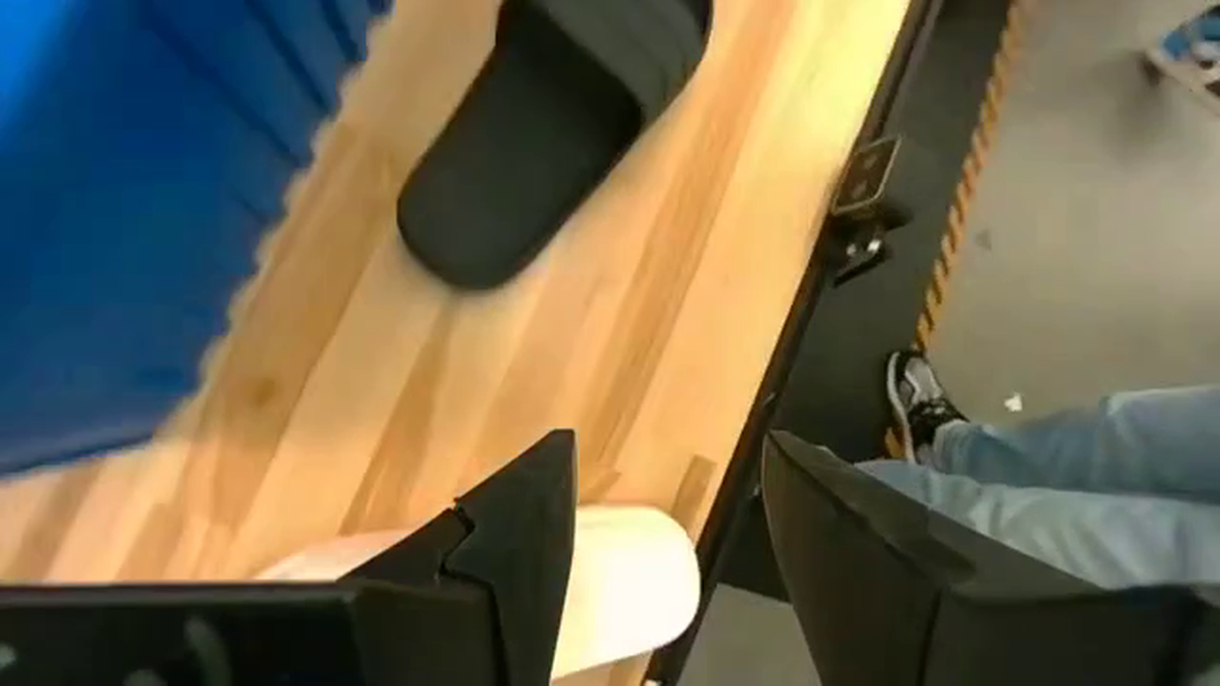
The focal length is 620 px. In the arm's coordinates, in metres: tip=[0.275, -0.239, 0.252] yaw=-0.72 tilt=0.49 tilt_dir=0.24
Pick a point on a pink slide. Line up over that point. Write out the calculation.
Pink slide: at (630, 572)
Going straight down, the gripper lands at: (509, 403)
Error right in the picture ≈ 0.061 m
Error up in the picture ≈ -0.089 m
Picture right, in the arm's axes = (cos(yaw), sin(yaw)) = (cos(-0.72), sin(-0.72)) = (0.752, -0.659)
Picture up, in the arm's axes = (-sin(yaw), cos(yaw)) = (0.659, 0.752)
Move = error right × picture right + error up × picture up = 0.061 × (0.752, -0.659) + (-0.089) × (0.659, 0.752) = (-0.013, -0.107) m
Target = tip + move = (0.275, -0.239) + (-0.013, -0.107) = (0.262, -0.346) m
Distance to move = √((-0.013)² + (-0.107)²) = 0.108 m
Lined up before the move (within 0.02 m)? 0.108 ≥ 0.02, so no
